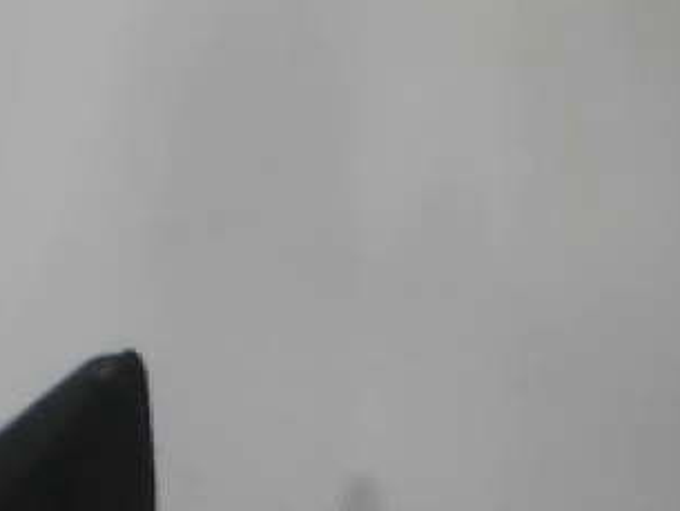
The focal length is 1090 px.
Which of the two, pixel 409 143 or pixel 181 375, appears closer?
pixel 181 375

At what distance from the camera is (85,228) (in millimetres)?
355

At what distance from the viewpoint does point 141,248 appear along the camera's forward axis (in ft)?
1.151

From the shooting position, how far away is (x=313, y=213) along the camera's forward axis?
0.359m

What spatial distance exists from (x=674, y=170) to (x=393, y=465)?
0.472 ft

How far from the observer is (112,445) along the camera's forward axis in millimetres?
110

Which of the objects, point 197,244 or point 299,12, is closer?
point 197,244

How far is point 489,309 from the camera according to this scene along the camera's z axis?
0.337m

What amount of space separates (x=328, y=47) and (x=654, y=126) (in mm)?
122

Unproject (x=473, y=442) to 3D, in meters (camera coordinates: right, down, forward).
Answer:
(0.038, 0.052, 0.312)

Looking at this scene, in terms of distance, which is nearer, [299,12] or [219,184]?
[219,184]

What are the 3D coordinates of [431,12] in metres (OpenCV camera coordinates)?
(0.035, -0.093, 0.414)

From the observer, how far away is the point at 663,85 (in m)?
0.392

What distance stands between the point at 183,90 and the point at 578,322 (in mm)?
160

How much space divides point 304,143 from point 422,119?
4.3cm

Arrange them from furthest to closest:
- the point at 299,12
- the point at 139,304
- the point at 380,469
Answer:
the point at 299,12
the point at 139,304
the point at 380,469

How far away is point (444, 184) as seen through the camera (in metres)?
0.365

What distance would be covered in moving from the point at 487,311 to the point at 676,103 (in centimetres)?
11.6

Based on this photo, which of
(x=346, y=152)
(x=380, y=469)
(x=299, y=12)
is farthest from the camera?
(x=299, y=12)

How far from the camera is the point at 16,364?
1.075 feet

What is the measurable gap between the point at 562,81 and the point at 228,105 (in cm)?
12.1

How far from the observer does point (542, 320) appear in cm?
33.4

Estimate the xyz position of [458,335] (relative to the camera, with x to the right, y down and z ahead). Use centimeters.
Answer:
(3.6, 2.4, 33.2)
